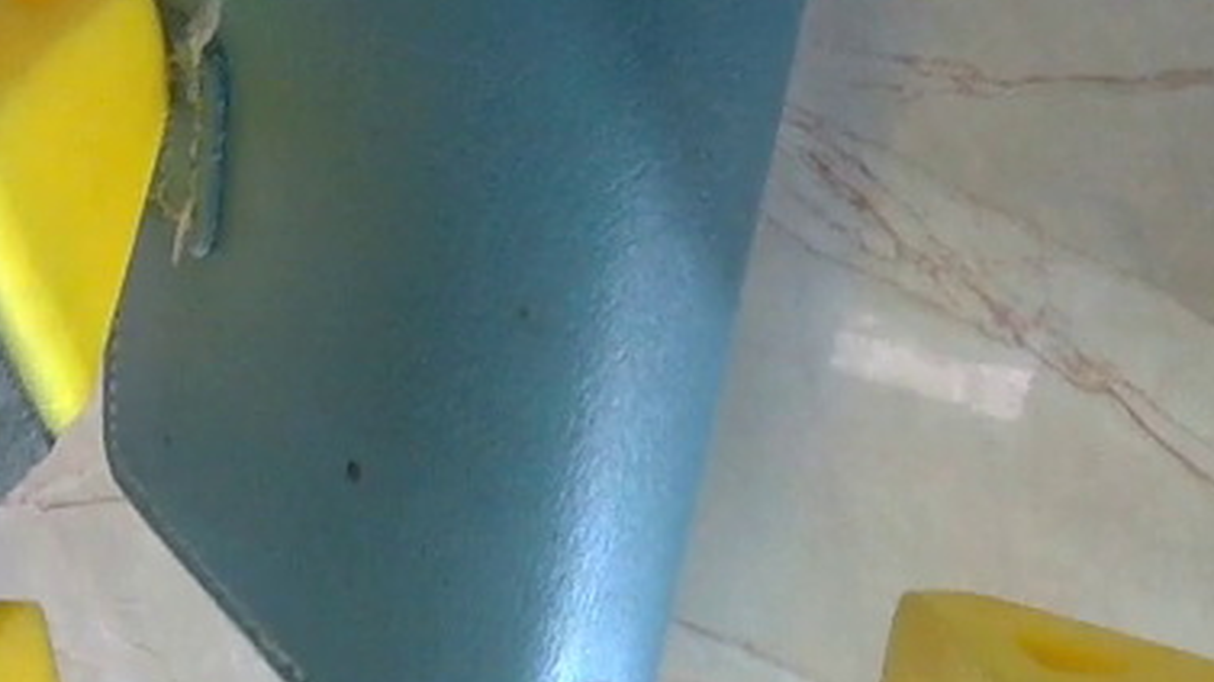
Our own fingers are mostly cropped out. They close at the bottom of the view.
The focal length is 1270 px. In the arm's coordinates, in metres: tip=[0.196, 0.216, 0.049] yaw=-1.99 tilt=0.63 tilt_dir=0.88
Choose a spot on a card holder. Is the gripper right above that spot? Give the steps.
Card holder: at (462, 152)
Spot straight below the gripper: (559, 576)
Error right in the image: about -0.008 m
Error up in the image: about 0.035 m
Image right, in the arm's axes = (cos(yaw), sin(yaw)) = (cos(-1.99), sin(-1.99)) = (-0.407, -0.913)
Image up, in the arm's axes = (-sin(yaw), cos(yaw)) = (0.913, -0.407)
Move = error right * image right + error up * image up = -0.008 * (-0.407, -0.913) + 0.035 * (0.913, -0.407) = (0.035, -0.007) m
Target = tip + move = (0.196, 0.216) + (0.035, -0.007) = (0.231, 0.209) m
Distance to move = sqrt(0.035^2 + (-0.007)^2) = 0.036 m
Lined up (within 0.02 m)? 0.036 >= 0.02, so no
